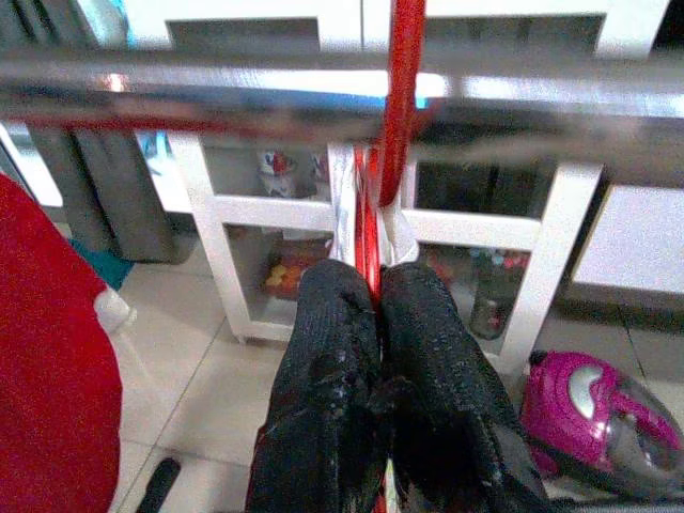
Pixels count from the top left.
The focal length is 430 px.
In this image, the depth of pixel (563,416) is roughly 0.814 m.
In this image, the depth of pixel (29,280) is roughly 0.378 m.
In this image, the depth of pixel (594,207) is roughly 0.727 m.
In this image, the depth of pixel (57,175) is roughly 1.138 m.
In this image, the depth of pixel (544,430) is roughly 0.830 m.
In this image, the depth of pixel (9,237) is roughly 0.369 m.
